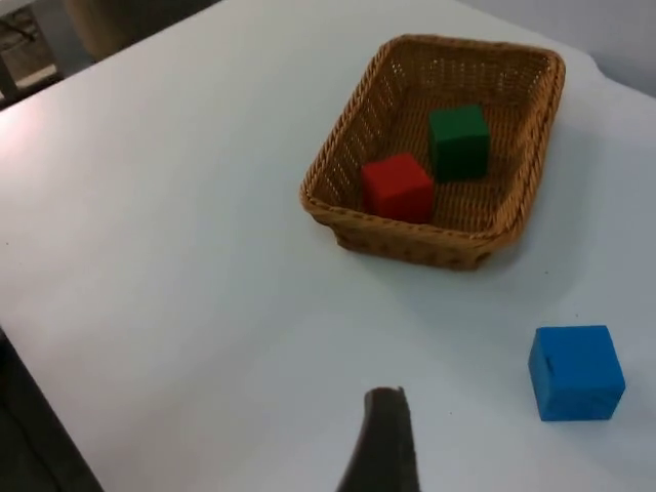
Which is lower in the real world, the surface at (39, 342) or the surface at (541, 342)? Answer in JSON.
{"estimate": "surface at (39, 342)"}
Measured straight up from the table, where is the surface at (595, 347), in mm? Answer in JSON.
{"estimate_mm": 48}
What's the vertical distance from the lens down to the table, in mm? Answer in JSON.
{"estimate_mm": 439}
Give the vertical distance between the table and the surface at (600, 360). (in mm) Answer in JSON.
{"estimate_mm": 49}
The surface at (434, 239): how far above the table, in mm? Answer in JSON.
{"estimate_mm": 64}
